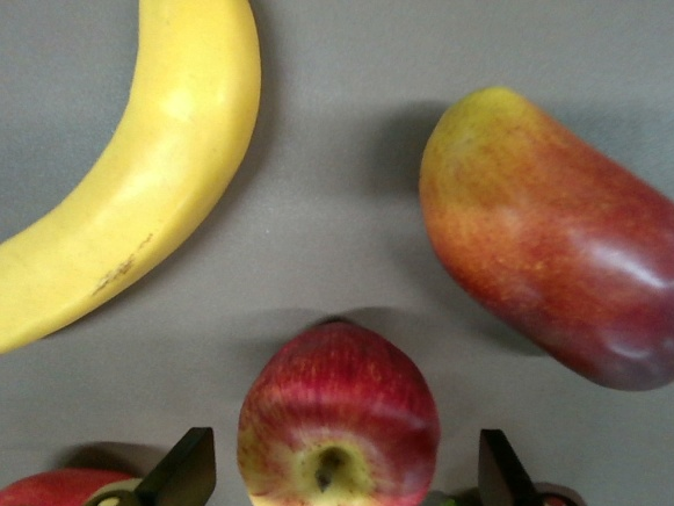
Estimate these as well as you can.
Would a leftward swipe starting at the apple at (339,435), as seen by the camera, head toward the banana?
yes
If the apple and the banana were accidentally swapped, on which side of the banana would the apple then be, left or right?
left
